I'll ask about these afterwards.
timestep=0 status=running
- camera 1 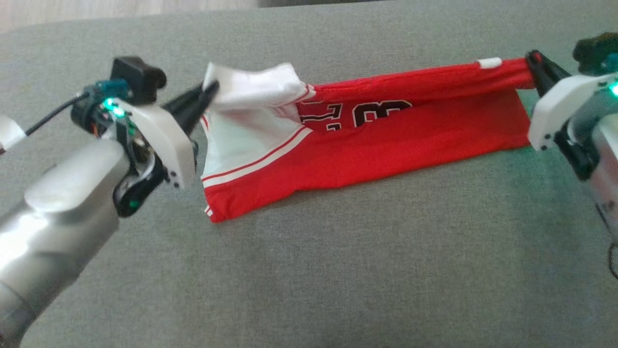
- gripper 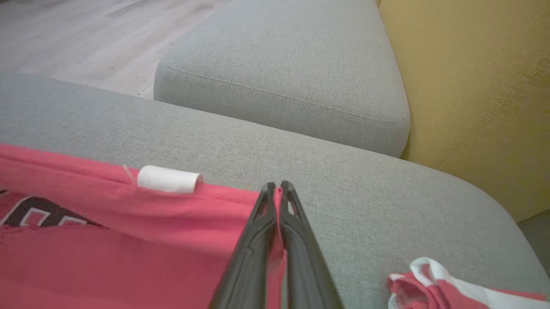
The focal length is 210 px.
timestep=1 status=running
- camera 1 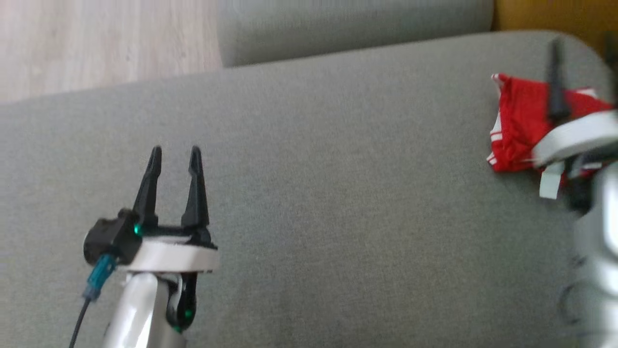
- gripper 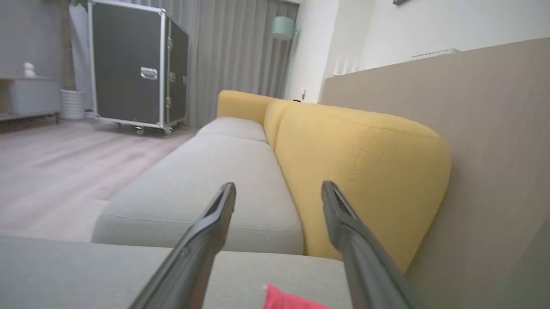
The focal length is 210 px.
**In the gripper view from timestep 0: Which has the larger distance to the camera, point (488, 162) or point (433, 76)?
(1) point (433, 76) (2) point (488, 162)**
(1) point (433, 76)

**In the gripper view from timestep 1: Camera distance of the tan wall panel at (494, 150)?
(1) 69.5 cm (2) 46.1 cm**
(2) 46.1 cm

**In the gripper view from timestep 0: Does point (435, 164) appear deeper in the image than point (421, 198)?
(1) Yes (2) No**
(1) Yes

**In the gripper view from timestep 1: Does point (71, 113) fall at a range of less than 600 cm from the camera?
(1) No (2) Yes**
(2) Yes

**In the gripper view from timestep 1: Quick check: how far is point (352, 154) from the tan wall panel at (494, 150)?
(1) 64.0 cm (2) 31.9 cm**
(2) 31.9 cm

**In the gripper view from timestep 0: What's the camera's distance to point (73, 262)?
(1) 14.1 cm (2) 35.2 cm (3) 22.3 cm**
(1) 14.1 cm

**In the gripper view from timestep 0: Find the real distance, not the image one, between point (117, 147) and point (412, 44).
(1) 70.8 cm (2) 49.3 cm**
(1) 70.8 cm

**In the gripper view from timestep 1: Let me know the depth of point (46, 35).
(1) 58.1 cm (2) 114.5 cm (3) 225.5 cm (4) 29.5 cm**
(3) 225.5 cm

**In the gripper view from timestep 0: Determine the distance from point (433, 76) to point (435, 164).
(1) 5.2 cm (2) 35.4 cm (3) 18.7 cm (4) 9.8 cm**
(3) 18.7 cm

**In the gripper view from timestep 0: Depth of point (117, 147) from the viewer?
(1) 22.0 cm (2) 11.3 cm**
(1) 22.0 cm

